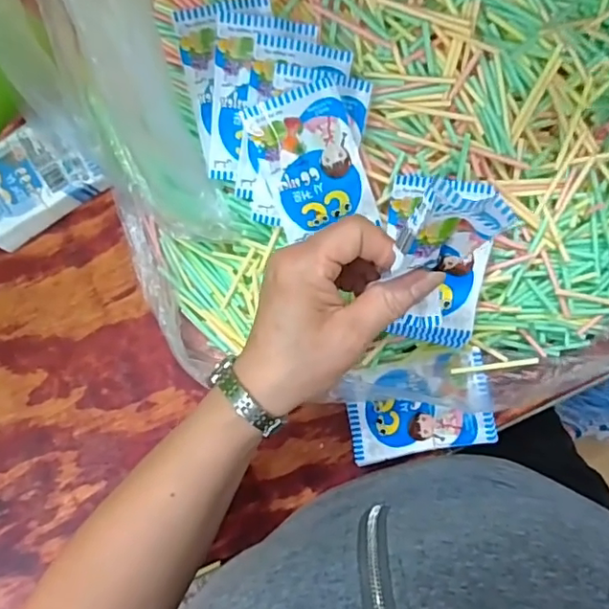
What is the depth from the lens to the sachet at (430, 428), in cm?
41.9
